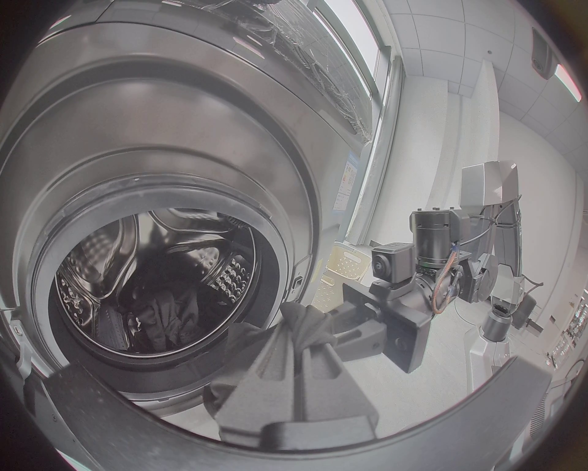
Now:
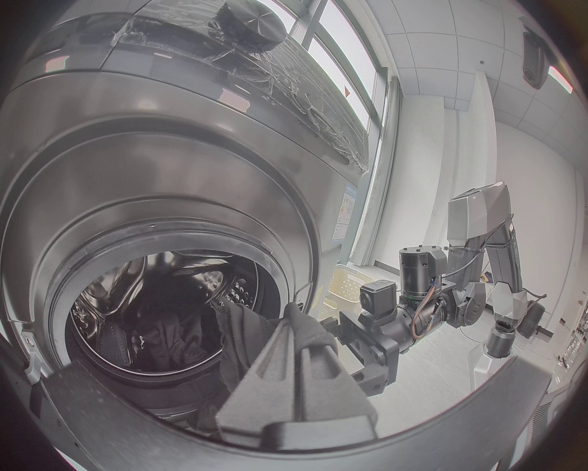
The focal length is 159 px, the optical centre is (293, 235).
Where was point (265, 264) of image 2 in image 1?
[263, 230]
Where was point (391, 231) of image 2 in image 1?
[388, 212]
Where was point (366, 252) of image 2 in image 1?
[362, 232]
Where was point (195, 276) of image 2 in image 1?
[190, 253]
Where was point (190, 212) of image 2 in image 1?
[180, 166]
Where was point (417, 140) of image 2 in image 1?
[418, 121]
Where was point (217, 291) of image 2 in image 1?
[213, 269]
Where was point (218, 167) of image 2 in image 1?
[213, 116]
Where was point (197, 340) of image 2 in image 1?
[193, 318]
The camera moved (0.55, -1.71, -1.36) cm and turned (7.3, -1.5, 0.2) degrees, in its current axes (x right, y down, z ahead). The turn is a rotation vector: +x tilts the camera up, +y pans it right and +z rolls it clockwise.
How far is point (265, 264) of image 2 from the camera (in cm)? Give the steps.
Match in image 1: (263, 230)
Lens distortion: small
With the camera's turn undone = (263, 230) rotated by (-7.3, 1.5, -0.2) degrees = (267, 250)
Disparity in y = 250 - 264 = -14 px
Pixels from centre = 250 - 235 = 15 px
Depth = (focal length * move down - pixels from centre * move ahead) / disparity = (159 * (-1.71) - 15 * (-1.36)) / (-14) = (-271.89 - (-20.4)) / (-14) = -251.49 / (-14) = 18.0 cm
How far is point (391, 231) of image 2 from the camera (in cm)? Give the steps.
Match in image 1: (388, 212)
Lens distortion: too large to triangulate
Depth: about 203.7 cm
